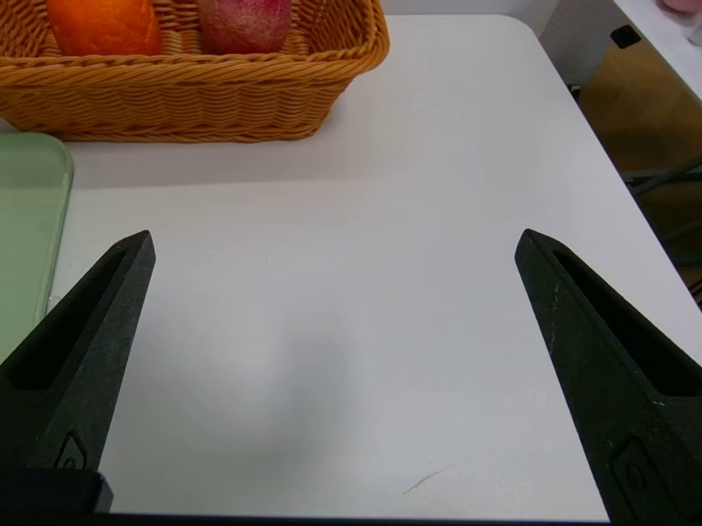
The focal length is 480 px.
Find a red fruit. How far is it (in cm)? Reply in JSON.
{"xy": [245, 24], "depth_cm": 34.6}
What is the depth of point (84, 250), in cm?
30.3
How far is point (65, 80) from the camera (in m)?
0.266
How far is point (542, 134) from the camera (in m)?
0.389
